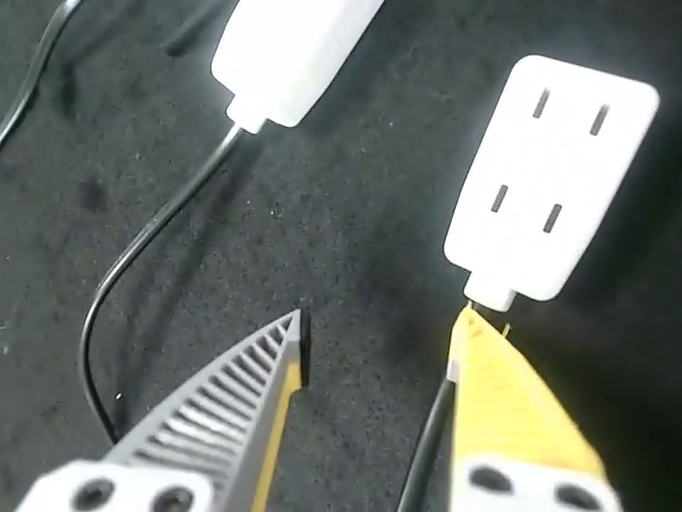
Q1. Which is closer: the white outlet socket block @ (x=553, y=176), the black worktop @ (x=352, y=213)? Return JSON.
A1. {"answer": "white outlet socket block"}

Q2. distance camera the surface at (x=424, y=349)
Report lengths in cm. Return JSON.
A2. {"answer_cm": 13.7}

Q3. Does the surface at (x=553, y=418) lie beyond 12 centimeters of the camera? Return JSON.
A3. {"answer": false}

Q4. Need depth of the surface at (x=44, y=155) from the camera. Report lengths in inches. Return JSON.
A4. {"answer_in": 7.4}

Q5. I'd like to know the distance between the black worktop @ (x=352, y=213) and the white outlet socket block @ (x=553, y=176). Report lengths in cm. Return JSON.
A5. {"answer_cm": 5.7}

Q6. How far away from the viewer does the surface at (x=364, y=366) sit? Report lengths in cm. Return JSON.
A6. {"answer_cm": 14.3}

